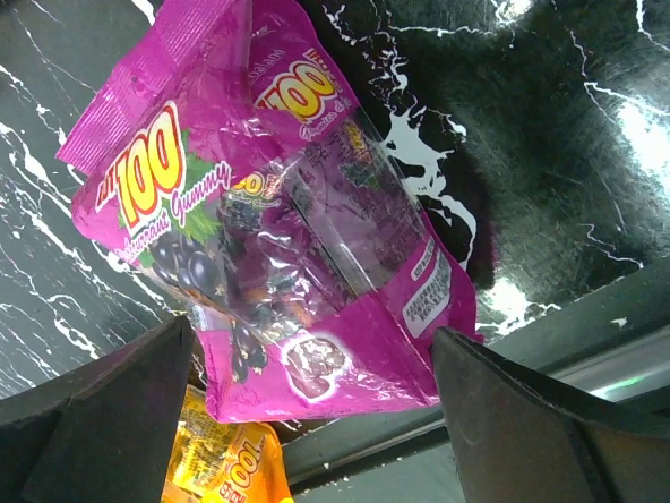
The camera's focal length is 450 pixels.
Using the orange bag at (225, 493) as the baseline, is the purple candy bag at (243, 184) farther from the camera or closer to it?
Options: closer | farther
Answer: closer
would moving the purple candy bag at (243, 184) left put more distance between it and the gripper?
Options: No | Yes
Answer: Yes
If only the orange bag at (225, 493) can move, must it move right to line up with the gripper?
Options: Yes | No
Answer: Yes
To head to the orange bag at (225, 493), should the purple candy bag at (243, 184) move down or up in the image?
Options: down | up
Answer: down
